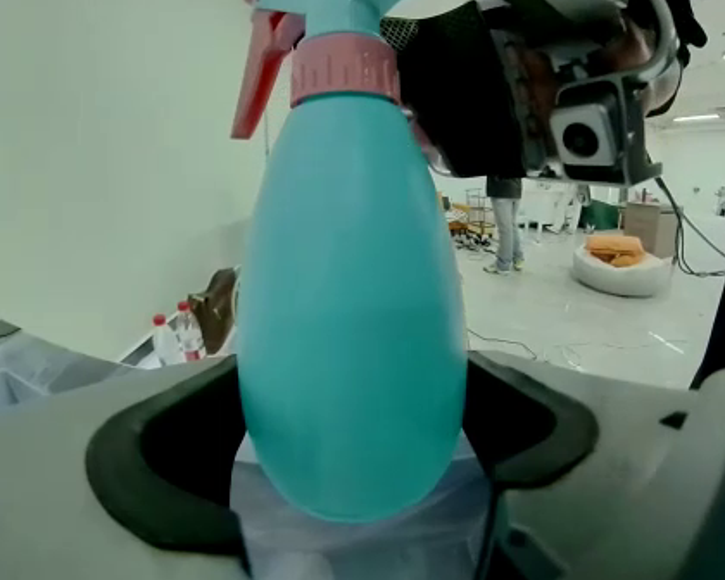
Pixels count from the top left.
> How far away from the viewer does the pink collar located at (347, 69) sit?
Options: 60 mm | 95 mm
60 mm
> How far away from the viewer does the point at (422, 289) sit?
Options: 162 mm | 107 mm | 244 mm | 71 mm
71 mm
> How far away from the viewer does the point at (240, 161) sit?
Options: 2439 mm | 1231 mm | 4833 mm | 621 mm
1231 mm
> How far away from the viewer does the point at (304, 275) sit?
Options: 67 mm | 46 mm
67 mm
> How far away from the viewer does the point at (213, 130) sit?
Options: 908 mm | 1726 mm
908 mm
